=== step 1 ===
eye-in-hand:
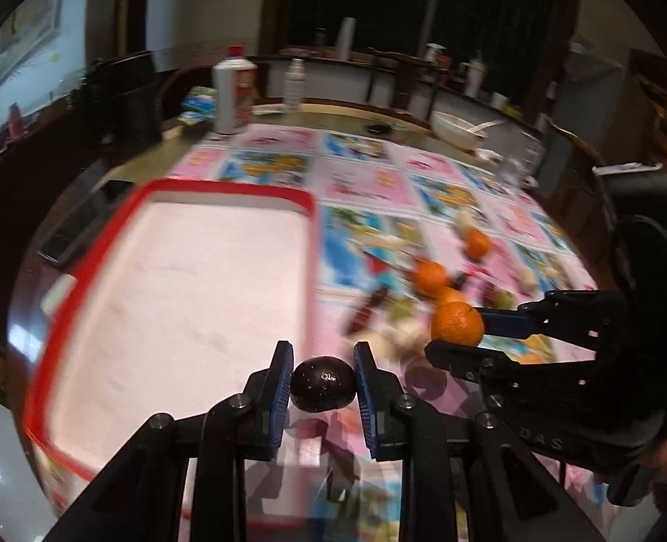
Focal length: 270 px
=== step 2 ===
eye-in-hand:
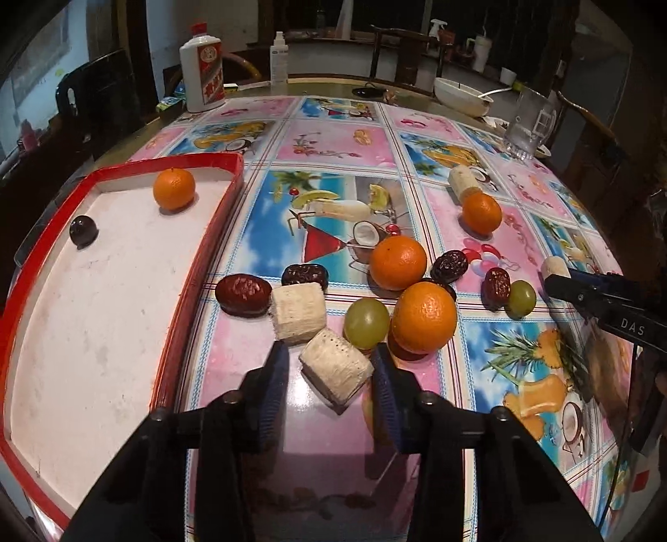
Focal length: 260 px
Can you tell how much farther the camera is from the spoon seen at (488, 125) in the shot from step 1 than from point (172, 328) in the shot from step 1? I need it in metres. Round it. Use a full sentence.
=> Taking point (172, 328) in the shot from step 1 as the reference, the spoon seen at (488, 125) in the shot from step 1 is farther away by 0.54 m.
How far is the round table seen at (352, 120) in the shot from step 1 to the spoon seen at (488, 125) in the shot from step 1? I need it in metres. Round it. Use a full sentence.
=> The actual distance between the round table seen at (352, 120) in the shot from step 1 and the spoon seen at (488, 125) in the shot from step 1 is close to 0.50 m.
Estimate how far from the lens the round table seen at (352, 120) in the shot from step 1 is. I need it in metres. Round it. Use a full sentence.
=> The photo places the round table seen at (352, 120) in the shot from step 1 at a depth of 0.63 m.
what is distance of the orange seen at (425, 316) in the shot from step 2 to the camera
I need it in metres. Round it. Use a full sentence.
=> The orange seen at (425, 316) in the shot from step 2 has a depth from the camera of 0.11 m.
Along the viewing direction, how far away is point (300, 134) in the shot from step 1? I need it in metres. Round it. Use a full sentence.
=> The distance between the lens and point (300, 134) in the shot from step 1 is 0.50 m.
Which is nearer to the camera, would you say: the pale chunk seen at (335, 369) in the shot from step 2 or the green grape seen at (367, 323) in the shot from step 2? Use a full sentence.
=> Between the pale chunk seen at (335, 369) in the shot from step 2 and the green grape seen at (367, 323) in the shot from step 2, the one more in the foreground is the pale chunk.
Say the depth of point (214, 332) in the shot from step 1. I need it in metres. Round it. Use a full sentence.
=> The range from the camera to point (214, 332) in the shot from step 1 is 0.19 m.
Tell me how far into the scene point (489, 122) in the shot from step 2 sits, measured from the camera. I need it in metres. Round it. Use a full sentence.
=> Relative to the camera, point (489, 122) in the shot from step 2 sits at a depth of 0.54 m.
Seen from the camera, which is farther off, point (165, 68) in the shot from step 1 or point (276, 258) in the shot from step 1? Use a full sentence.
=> Comparing how far point (165, 68) in the shot from step 1 and point (276, 258) in the shot from step 1 are from the camera, the farther is point (165, 68) in the shot from step 1.
